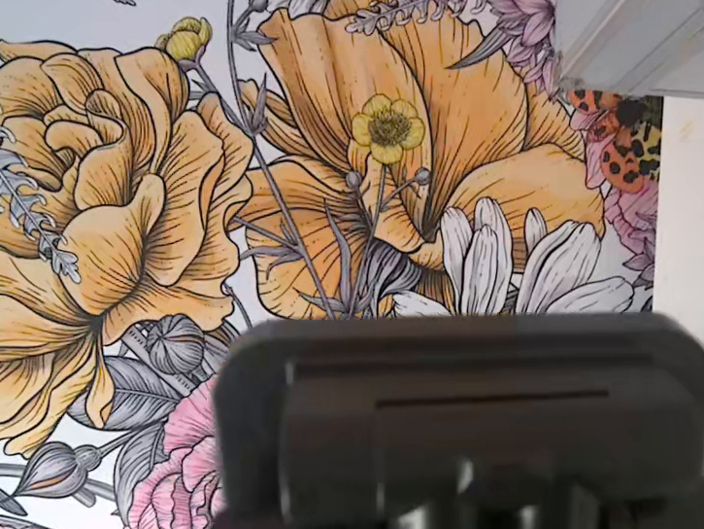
Seen from the camera, the surface at x=35, y=405 lies at a depth of 66.0 cm.
The surface at x=317, y=150 has a depth from the camera of 63.6 cm.
Looking through the camera, the surface at x=61, y=208 is about 65.4 cm away.
The distance between the lens and the surface at x=176, y=287 is 64.8 cm.
The image puts the surface at x=21, y=133 at a depth of 65.5 cm.
The image puts the surface at x=382, y=45 at a depth of 63.2 cm.
